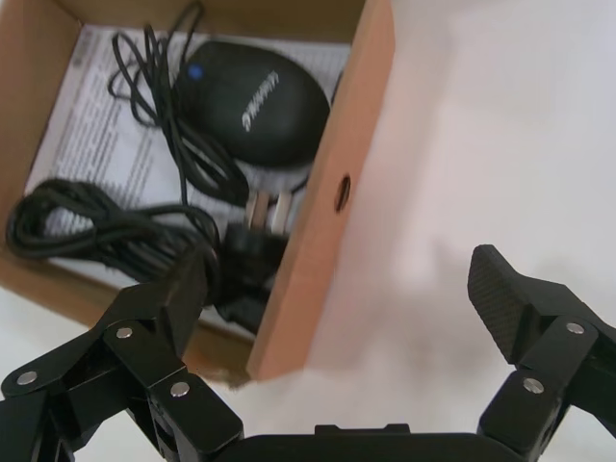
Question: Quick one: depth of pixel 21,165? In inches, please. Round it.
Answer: Approximately 11 inches.

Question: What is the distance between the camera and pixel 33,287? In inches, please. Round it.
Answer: The depth is 9 inches.

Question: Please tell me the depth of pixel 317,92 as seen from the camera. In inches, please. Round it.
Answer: I'd estimate 8 inches.

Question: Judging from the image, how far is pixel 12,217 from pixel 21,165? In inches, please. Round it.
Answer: Looks like 2 inches.

